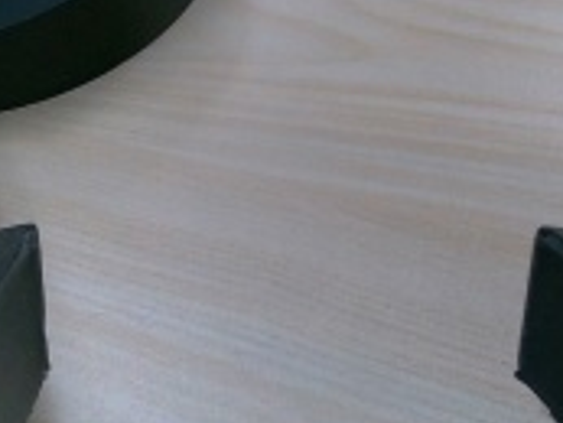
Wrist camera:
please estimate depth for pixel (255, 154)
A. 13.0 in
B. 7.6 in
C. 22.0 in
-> B. 7.6 in
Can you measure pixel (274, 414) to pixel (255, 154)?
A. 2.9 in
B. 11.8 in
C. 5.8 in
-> A. 2.9 in
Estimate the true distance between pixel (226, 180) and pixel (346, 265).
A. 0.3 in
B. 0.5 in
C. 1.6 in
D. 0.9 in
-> C. 1.6 in
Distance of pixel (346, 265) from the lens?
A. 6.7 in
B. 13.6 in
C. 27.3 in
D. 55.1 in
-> A. 6.7 in
